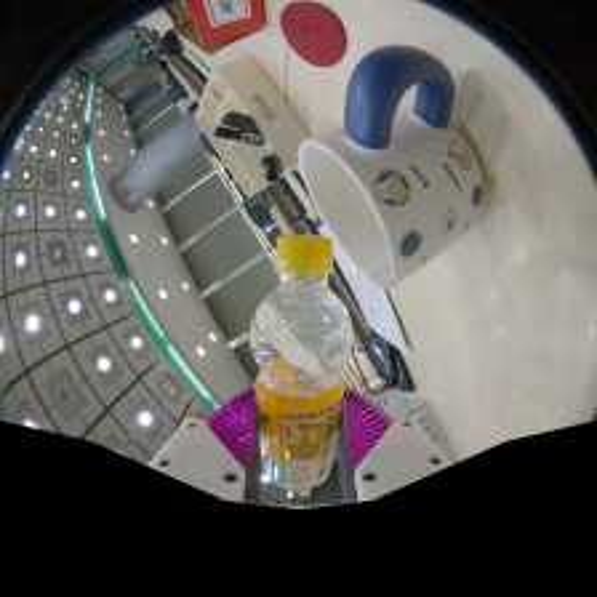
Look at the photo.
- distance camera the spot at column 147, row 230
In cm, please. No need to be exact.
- roughly 412 centimetres
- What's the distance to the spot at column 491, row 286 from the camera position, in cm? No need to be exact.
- roughly 13 centimetres
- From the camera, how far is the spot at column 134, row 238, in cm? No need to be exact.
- roughly 345 centimetres
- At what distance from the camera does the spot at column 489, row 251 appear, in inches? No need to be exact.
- roughly 5 inches
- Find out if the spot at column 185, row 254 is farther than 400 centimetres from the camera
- yes
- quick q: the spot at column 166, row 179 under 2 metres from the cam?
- no
